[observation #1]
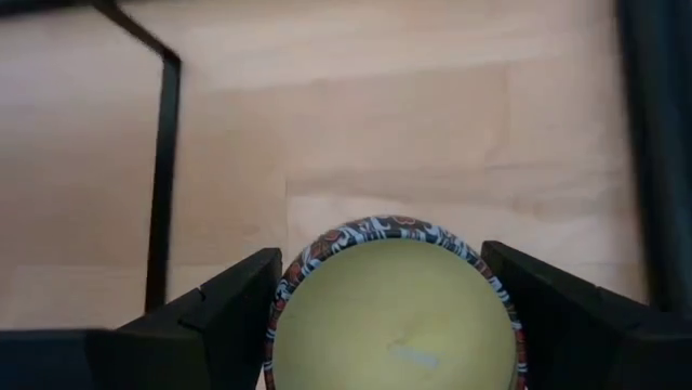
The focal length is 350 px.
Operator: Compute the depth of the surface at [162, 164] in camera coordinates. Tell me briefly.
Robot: 20.1 cm or so.
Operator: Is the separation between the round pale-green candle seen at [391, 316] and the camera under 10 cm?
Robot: Yes
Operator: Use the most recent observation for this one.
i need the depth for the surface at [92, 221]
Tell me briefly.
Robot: About 20.7 cm.
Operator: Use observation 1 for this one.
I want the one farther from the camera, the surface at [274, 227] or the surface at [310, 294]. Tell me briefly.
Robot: The surface at [274, 227].
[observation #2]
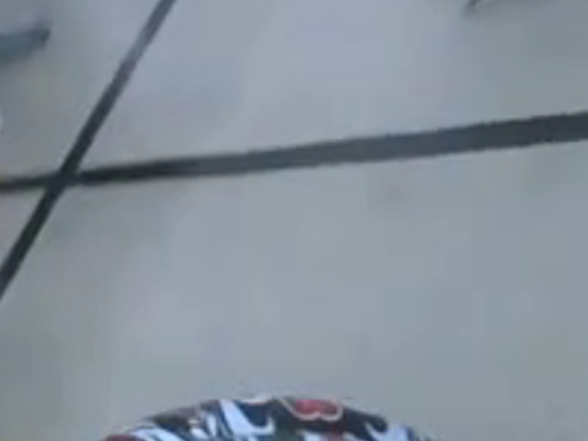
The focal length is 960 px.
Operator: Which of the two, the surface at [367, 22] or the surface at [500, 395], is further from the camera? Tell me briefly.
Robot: The surface at [367, 22] is the more distant one.
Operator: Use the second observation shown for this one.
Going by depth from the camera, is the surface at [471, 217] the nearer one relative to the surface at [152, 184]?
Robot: Yes
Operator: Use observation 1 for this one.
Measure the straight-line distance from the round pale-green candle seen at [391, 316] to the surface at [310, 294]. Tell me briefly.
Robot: Close to 2.0 cm.
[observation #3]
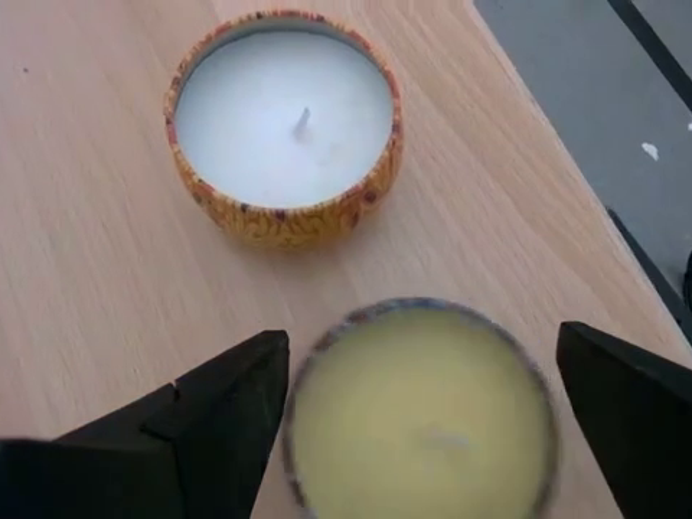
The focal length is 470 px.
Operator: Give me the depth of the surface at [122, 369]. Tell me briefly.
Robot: It's 13.7 cm away.
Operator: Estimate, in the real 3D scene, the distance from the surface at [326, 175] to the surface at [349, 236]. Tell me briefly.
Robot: Estimated: 3.7 cm.
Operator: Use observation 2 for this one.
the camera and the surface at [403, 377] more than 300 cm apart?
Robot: No
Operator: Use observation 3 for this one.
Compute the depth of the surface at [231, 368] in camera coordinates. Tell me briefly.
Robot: Roughly 8.1 cm from the viewpoint.
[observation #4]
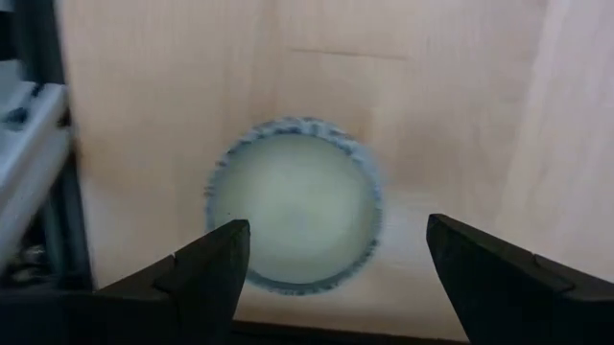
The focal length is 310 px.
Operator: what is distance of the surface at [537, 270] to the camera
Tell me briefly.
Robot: 6.4 cm, roughly.
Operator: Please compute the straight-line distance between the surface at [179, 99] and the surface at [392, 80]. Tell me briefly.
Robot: They're about 9.3 cm apart.
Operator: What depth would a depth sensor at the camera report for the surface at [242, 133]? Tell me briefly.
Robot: The camera is 14.0 cm from the surface at [242, 133].
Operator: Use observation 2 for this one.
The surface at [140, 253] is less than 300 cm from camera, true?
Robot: Yes
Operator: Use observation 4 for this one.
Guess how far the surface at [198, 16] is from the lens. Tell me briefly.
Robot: It's about 12.7 cm away.
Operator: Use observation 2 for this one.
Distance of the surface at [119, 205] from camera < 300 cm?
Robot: Yes
